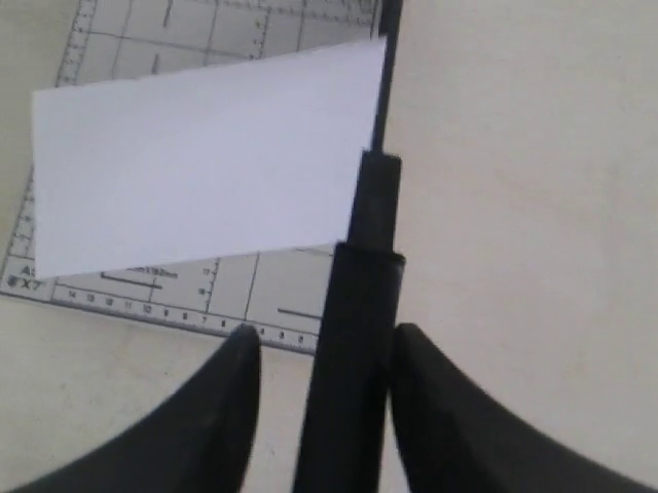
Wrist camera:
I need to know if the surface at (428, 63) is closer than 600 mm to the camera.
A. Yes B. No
A.
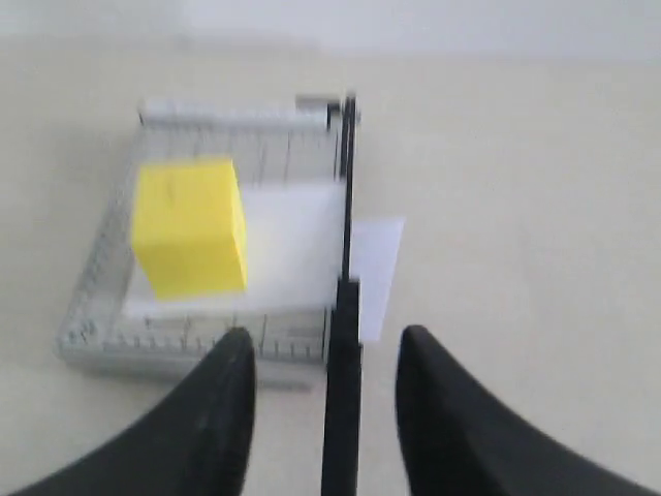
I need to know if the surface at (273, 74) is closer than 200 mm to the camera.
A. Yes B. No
B.
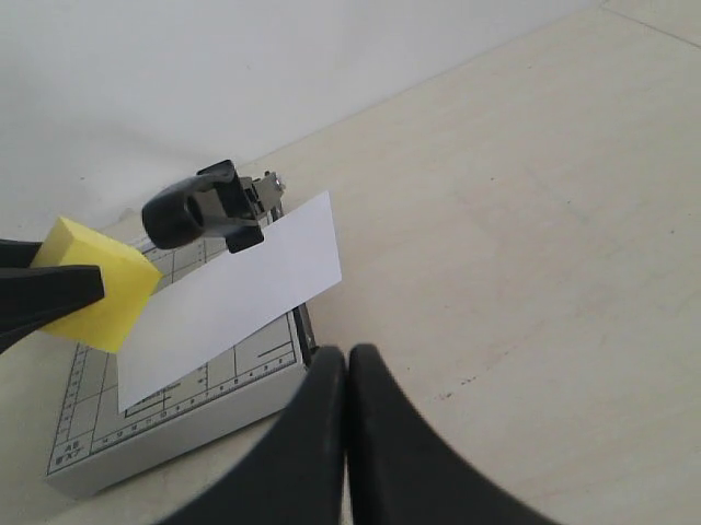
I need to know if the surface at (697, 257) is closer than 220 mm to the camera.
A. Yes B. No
B.
